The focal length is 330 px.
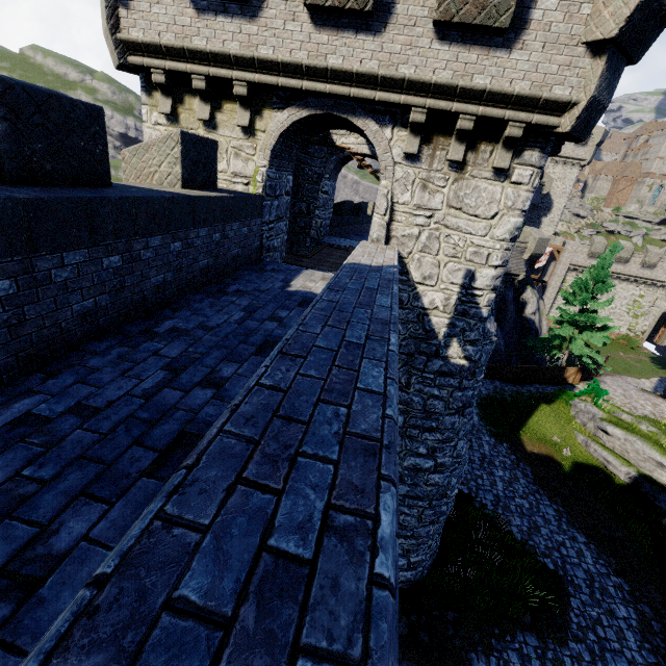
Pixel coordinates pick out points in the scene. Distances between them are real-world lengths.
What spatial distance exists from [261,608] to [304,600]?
13cm

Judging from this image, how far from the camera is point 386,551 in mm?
1252

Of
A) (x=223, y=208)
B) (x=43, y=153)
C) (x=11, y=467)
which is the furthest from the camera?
(x=223, y=208)

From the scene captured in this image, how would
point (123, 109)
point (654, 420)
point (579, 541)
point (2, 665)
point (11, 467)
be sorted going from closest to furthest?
point (2, 665), point (11, 467), point (579, 541), point (654, 420), point (123, 109)

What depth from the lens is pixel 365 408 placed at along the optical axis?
2043 millimetres

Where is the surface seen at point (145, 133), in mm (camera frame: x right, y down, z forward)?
(-4865, -5162, 8625)

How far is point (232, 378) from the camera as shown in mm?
3893

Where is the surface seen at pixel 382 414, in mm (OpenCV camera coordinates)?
(299, 493, 2012)

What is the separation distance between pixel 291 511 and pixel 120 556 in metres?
0.59

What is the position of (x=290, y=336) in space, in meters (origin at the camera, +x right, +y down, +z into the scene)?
(-0.35, 0.03, 2.79)

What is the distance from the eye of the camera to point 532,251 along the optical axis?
85.0ft

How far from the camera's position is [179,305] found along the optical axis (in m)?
5.60

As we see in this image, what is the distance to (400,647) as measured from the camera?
10.0 meters

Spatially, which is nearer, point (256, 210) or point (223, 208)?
point (223, 208)

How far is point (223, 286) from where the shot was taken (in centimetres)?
680

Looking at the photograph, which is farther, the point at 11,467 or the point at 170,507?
the point at 11,467

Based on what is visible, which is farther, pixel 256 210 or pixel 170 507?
pixel 256 210

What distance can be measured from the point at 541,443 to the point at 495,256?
16.9 metres

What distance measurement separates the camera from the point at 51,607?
1.76m

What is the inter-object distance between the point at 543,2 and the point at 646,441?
20.2m

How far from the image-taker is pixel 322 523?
1.31m

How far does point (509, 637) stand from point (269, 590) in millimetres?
14358

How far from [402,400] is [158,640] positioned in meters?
9.38
